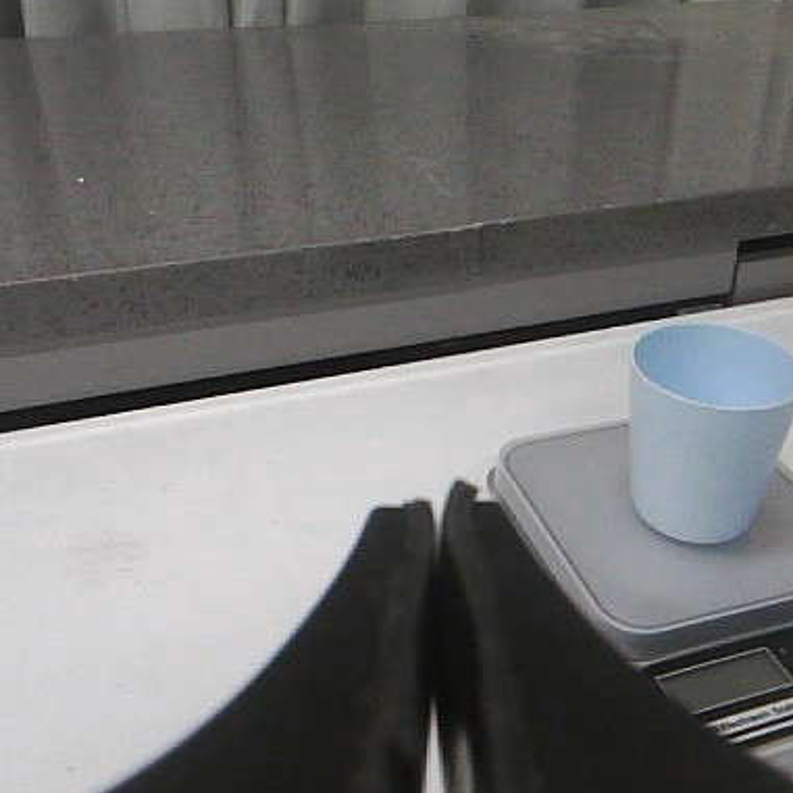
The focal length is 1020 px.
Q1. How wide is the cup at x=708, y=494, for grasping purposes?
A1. 6.6 centimeters, roughly.

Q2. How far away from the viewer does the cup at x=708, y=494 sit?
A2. Roughly 45.3 centimeters from the viewpoint.

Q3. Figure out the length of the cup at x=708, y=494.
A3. Best guess, 10.1 centimeters.

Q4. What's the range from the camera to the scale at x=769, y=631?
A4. Somewhere near 44.9 centimeters.

